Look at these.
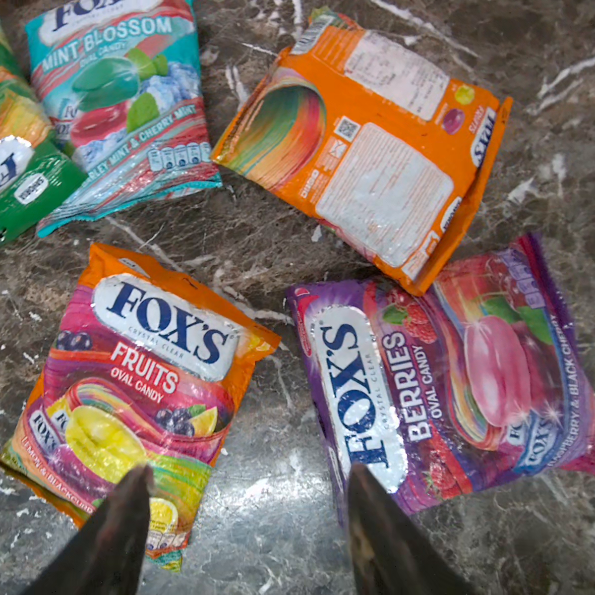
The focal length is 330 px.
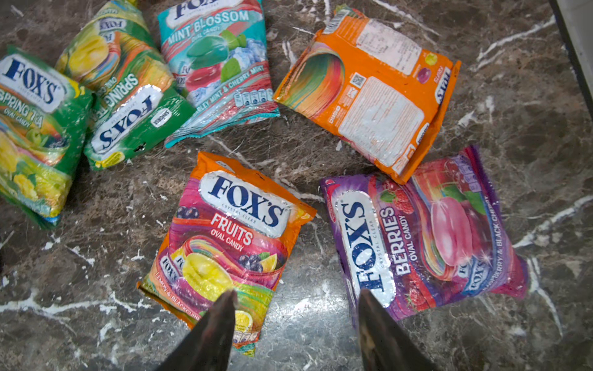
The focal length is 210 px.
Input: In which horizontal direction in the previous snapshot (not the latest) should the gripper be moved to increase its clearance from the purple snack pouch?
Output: left
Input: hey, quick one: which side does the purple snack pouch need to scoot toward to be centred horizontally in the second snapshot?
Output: left
